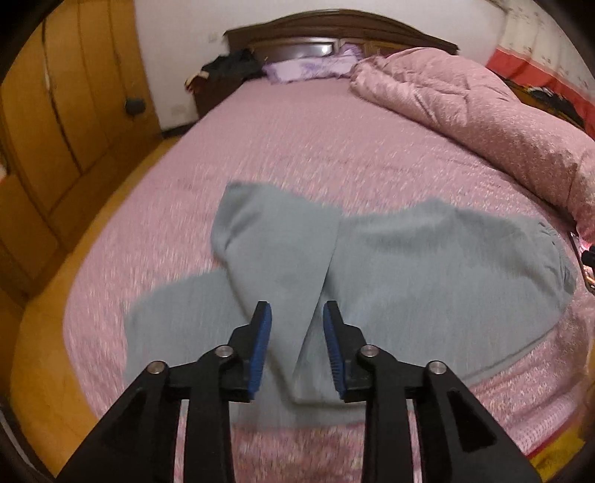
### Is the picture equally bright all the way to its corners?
No, the corners are darkened, while the middle of the picture is brighter.

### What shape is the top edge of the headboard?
It curves upward in a gentle arch.

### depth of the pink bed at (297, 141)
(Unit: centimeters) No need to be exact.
46 cm from the camera.

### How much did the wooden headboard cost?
Can't tell from the photo.

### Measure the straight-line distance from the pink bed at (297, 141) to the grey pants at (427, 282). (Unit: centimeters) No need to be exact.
That's roughly 39 cm.

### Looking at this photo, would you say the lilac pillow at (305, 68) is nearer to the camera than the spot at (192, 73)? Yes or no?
Yes.

